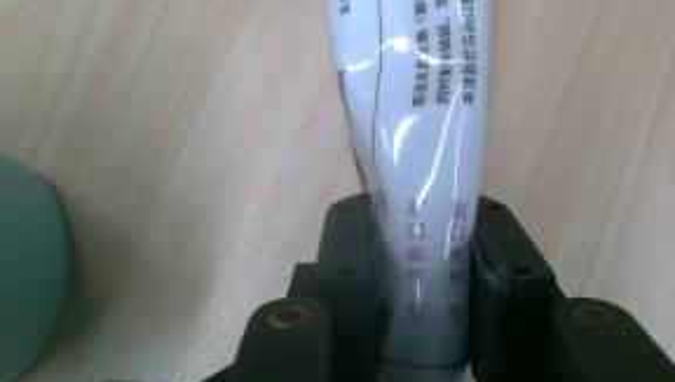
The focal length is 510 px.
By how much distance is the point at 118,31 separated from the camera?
13.4cm

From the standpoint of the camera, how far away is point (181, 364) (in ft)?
0.407

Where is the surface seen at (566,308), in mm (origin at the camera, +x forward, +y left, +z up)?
(71, -33, -17)

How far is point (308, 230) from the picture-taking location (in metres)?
0.127

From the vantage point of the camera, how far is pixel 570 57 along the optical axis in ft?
0.425

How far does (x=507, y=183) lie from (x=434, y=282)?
52 millimetres

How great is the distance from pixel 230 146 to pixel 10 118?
0.056m

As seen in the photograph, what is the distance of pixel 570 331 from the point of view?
0.066 meters

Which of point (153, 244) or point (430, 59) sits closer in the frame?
point (430, 59)

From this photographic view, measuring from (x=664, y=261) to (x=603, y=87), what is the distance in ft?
0.153

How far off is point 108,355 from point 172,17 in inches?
3.38

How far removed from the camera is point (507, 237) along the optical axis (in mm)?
85

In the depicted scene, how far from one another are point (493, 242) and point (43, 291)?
0.097m

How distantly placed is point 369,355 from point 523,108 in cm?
8.1

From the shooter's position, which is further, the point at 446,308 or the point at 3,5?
the point at 3,5

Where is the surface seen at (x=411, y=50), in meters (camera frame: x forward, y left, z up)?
(0.086, -0.013, 0.024)

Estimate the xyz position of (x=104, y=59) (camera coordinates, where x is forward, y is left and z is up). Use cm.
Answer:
(13.4, 5.9, 3.3)

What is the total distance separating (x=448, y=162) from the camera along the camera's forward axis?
0.275ft

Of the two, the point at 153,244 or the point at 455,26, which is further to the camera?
the point at 153,244

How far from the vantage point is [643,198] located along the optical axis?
0.408 feet

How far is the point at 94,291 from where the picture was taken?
0.127 metres
